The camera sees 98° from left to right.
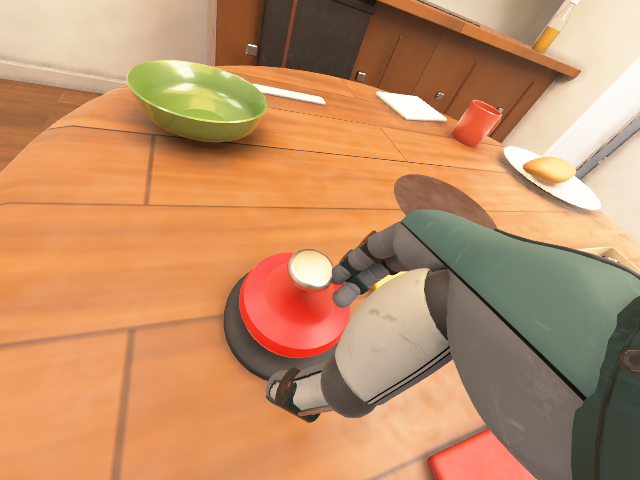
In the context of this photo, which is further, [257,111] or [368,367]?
[257,111]

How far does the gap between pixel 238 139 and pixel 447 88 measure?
59.49 inches

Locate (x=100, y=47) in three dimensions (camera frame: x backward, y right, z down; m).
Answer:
(-1.532, -1.213, -1.064)

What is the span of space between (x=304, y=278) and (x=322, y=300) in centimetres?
4.3

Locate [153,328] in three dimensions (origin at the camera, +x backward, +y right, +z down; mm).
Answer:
(-218, -131, 70)

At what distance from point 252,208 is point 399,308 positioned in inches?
11.23

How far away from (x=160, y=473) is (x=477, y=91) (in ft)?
6.535

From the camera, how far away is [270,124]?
49.3cm

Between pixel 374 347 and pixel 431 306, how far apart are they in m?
0.021

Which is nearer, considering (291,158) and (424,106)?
(291,158)

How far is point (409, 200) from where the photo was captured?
463 millimetres

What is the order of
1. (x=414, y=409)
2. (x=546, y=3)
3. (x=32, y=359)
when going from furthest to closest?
(x=546, y=3) > (x=414, y=409) > (x=32, y=359)

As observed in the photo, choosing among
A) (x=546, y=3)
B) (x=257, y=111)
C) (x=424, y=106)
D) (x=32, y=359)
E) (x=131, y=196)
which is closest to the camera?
(x=32, y=359)

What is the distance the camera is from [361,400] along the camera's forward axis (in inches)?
3.60

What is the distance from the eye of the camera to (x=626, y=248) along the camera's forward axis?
0.599 meters

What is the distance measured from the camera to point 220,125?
13.68 inches

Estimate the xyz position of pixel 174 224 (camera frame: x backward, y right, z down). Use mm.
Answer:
(-290, -152, -16)

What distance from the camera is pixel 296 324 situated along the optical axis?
20.6 cm

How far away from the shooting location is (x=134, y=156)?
0.338 meters

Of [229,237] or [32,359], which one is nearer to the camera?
[32,359]

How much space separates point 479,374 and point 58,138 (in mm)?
451

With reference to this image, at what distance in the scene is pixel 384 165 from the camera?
520mm

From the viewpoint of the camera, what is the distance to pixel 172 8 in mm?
1498
